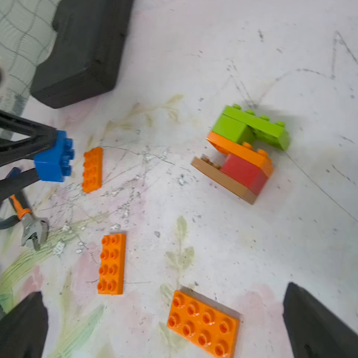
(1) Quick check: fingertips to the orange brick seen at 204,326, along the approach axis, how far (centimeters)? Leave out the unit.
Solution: 7.5
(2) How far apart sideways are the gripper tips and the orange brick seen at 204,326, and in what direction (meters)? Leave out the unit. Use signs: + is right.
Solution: 0.035
